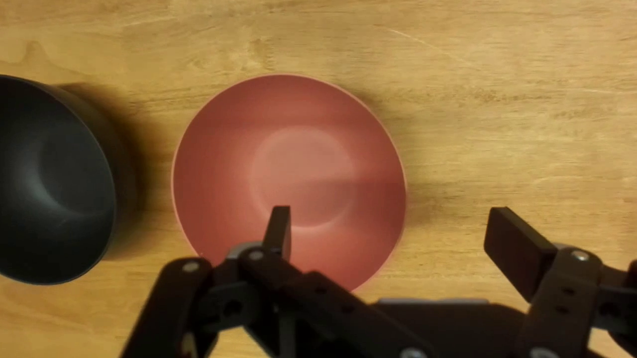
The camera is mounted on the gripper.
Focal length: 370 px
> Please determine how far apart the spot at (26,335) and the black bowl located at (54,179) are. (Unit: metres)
0.20 m or so.
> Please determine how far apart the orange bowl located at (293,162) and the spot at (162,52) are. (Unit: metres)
0.15 m or so.
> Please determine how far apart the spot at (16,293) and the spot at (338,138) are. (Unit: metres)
0.40 m or so.
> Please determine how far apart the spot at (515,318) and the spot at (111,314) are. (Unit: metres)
0.42 m or so.
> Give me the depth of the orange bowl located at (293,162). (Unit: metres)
Around 0.32 m.
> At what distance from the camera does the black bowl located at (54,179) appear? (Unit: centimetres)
The camera is 35 cm from the black bowl located at (54,179).
